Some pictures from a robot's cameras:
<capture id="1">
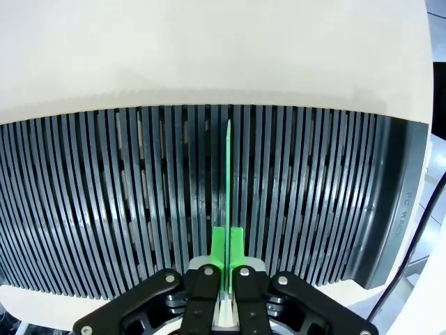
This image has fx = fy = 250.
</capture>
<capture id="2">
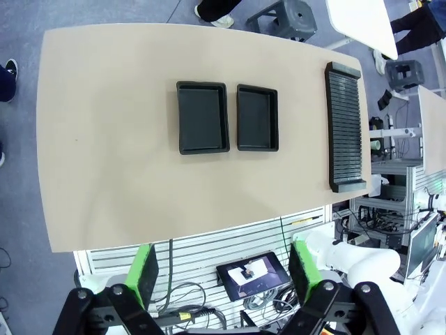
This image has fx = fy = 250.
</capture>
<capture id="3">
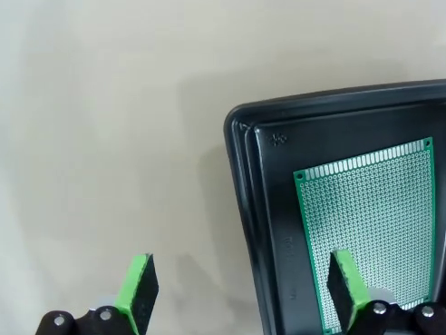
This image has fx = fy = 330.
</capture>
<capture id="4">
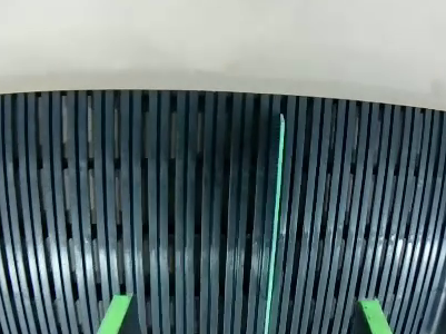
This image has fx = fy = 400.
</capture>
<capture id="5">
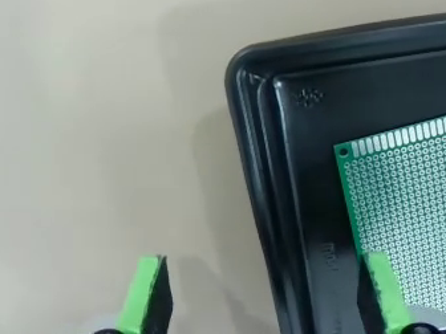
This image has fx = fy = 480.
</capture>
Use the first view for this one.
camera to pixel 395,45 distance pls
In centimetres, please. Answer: Approx. 18.6 cm
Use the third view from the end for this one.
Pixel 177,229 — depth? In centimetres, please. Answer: Approx. 17.3 cm
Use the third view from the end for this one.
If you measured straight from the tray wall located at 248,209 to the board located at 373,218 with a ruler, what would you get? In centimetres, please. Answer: Approx. 7.9 cm
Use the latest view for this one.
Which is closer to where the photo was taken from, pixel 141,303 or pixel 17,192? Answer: Pixel 141,303
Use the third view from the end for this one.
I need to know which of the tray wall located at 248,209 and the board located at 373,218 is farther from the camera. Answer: The board
